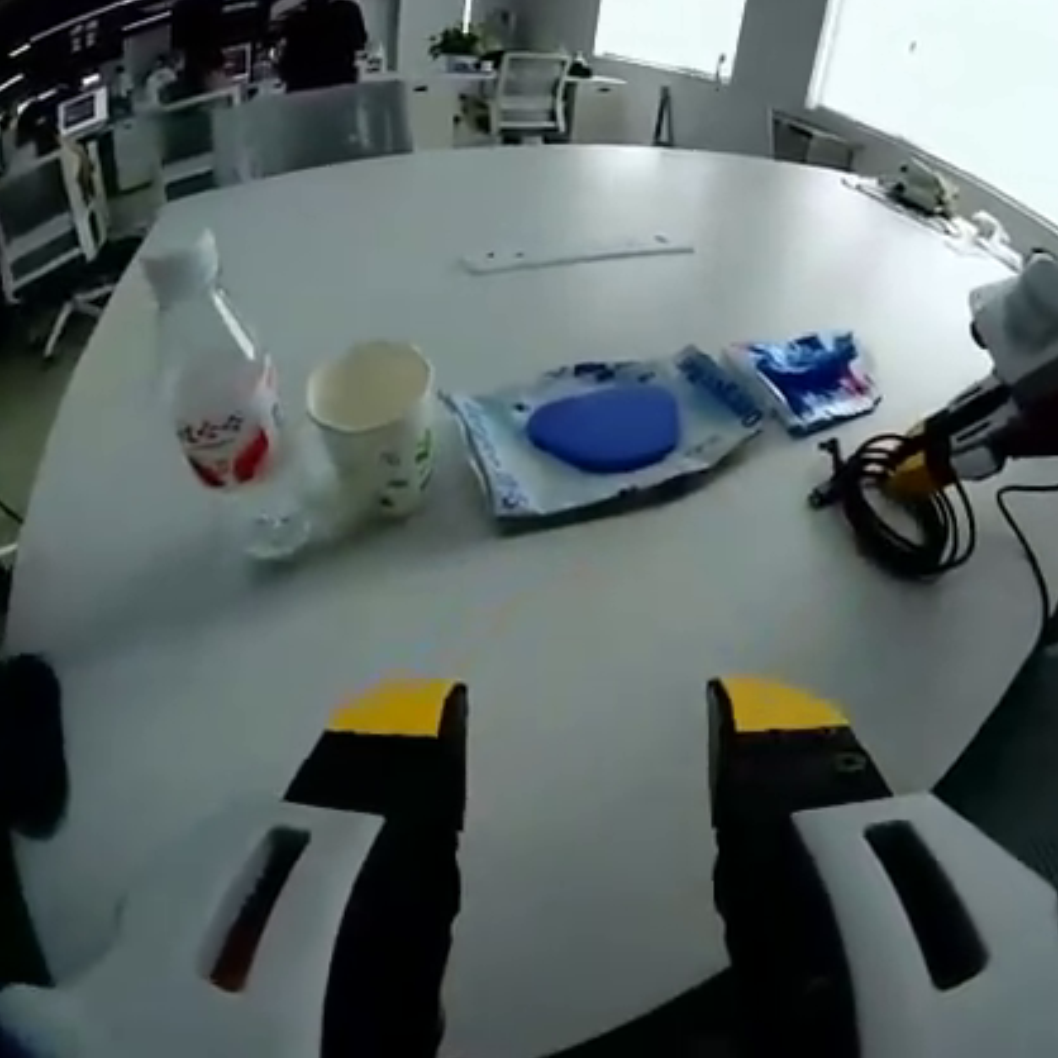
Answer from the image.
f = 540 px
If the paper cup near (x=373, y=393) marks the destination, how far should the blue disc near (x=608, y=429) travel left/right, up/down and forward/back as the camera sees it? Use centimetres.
left by 13.4 centimeters, up by 1.8 centimeters, back by 6.9 centimeters

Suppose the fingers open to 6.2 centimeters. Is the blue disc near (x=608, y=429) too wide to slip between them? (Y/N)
Y

